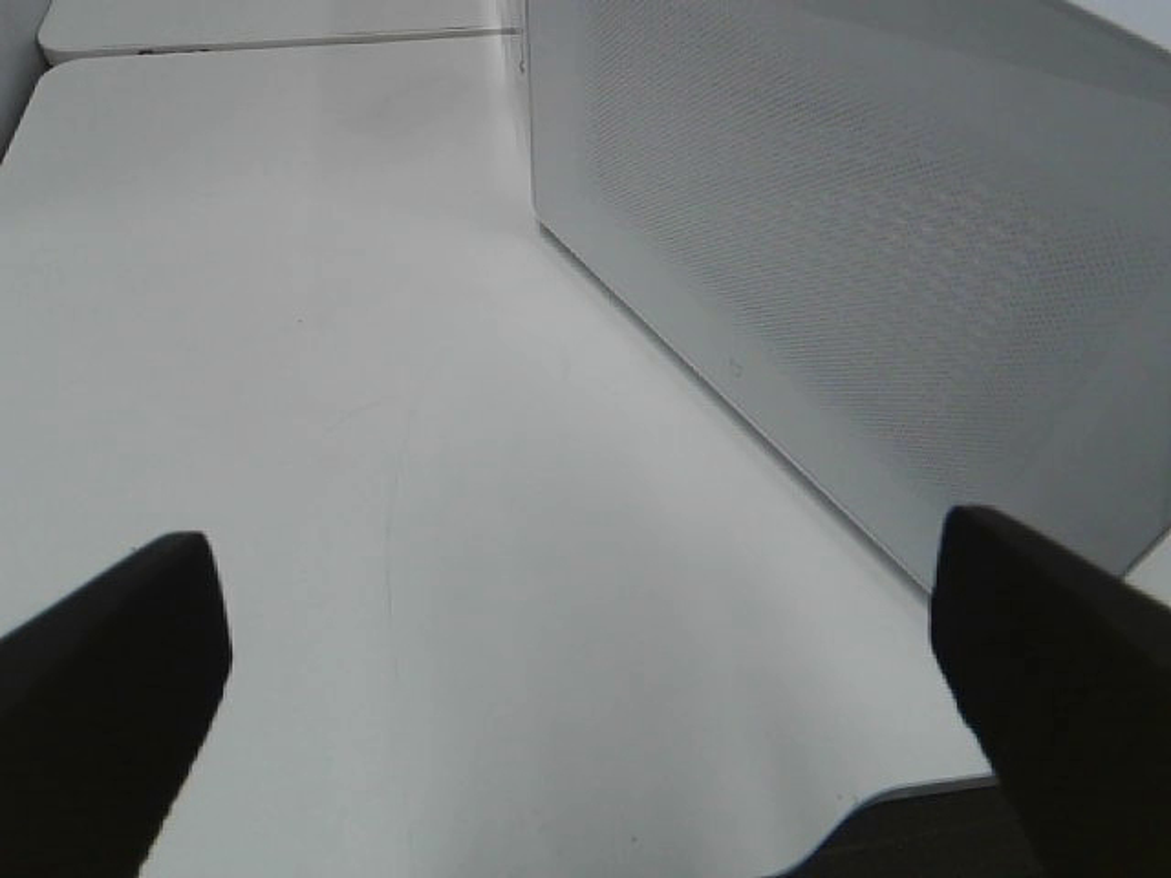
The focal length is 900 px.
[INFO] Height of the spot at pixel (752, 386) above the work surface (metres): 0.027
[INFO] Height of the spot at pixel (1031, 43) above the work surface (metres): 0.227
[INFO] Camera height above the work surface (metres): 0.354
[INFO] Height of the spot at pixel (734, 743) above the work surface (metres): 0.000
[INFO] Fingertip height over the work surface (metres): 0.241
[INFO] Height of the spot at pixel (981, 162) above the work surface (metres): 0.190
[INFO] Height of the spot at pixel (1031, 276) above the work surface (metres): 0.167
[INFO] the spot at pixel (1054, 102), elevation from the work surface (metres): 0.216
